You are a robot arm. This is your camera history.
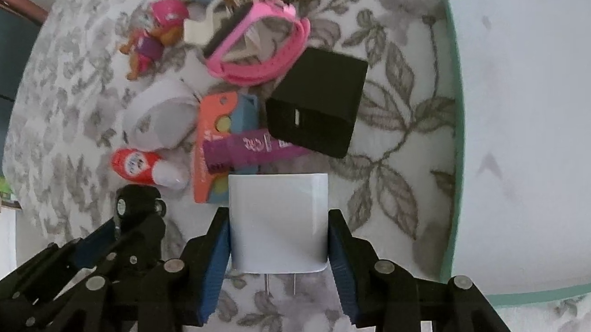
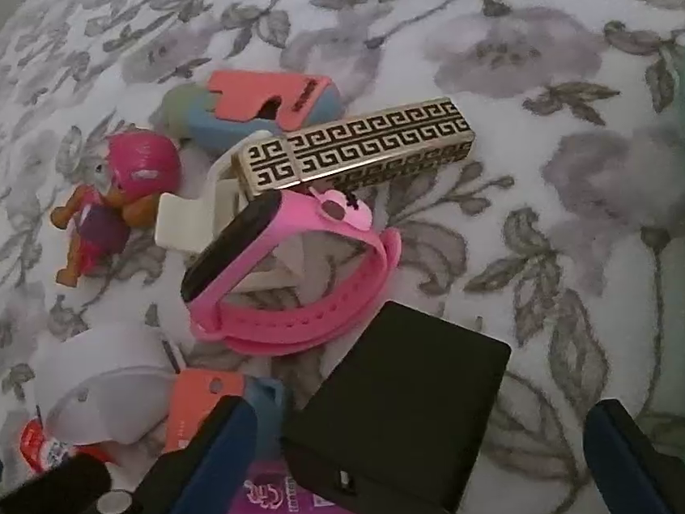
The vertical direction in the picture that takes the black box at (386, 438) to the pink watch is up.
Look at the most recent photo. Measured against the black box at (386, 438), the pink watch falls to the left in the image.
